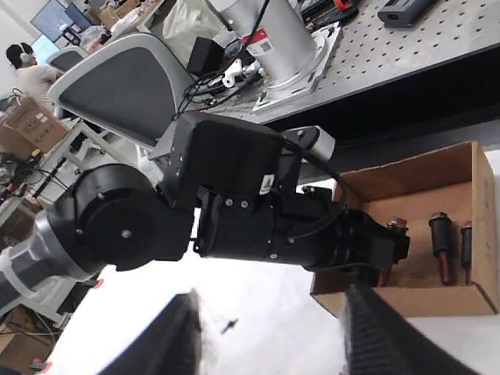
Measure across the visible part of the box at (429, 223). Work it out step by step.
Physical size ≈ 15.4 cm
Edge pixels: (412, 158), (453, 315)
Size in the image = sqrt((453 - 412)^2 + (315 - 158)^2) = 162 px
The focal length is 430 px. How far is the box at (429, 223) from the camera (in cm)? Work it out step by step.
Depth = focal length * physical size / size in the image = 430 * 15.4 / 162 = 40.9 cm
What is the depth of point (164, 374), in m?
0.09
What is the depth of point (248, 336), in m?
0.48
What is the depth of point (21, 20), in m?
3.46
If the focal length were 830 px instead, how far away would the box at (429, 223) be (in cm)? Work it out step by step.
Depth = focal length * physical size / size in the image = 830 * 15.4 / 162 = 78.9 cm
